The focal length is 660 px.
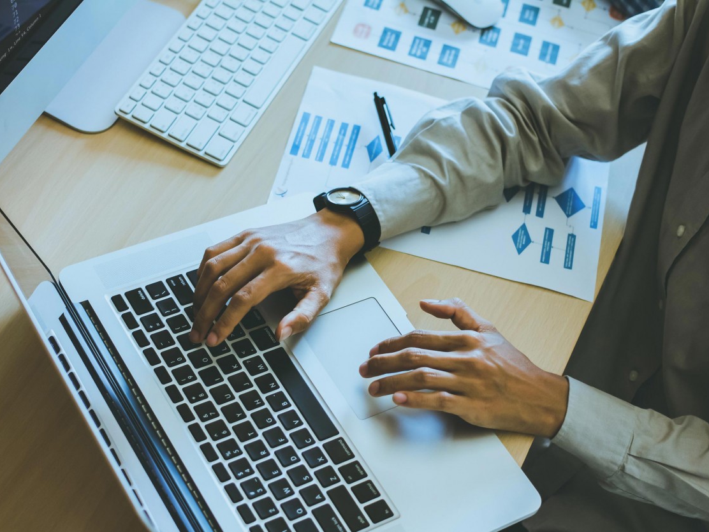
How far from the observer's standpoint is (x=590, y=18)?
42.6 inches

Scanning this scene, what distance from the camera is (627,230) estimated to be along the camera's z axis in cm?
86

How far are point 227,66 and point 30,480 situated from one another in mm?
563

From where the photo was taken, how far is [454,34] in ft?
3.34

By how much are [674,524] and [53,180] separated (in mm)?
899

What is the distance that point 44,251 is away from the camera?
2.41 feet

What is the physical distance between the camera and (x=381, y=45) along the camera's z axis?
979mm

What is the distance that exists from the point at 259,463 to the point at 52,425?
0.21 m

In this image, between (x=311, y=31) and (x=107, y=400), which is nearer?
(x=107, y=400)

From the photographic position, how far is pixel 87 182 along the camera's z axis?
2.61 ft

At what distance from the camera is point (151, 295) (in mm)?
688

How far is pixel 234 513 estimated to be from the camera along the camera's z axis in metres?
0.57

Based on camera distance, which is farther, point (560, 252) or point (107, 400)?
point (560, 252)

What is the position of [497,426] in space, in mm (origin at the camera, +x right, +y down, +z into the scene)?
(142, 159, 659)

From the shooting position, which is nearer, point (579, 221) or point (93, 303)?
point (93, 303)

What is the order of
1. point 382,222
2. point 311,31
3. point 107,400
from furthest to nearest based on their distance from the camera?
point 311,31 → point 382,222 → point 107,400

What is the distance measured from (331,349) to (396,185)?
0.74 feet

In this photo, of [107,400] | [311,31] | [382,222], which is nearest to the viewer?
[107,400]

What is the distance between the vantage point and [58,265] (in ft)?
2.37

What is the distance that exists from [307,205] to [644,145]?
53 centimetres

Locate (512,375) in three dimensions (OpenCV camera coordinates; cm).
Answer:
(16, 11, 69)

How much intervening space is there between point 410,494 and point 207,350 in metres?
0.24

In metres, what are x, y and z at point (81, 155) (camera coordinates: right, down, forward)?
(-0.34, -0.14, 0.81)
